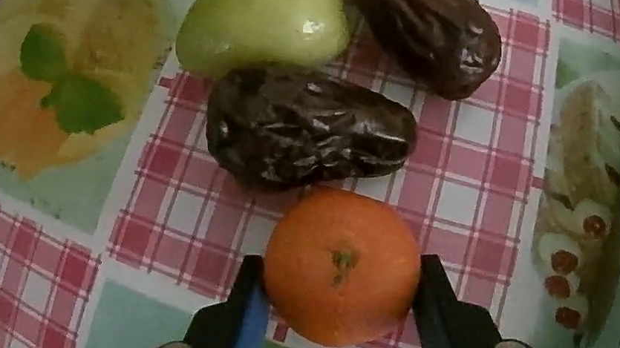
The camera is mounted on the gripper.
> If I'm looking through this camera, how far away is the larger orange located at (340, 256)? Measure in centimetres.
Somewhere near 10.0 centimetres.
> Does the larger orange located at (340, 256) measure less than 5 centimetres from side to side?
yes
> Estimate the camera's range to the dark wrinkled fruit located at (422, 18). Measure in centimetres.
That's 11.3 centimetres.
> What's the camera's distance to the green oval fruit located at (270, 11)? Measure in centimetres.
11.7 centimetres.
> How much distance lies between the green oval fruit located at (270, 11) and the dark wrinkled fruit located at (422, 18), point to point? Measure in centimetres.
I'd say 4.0 centimetres.
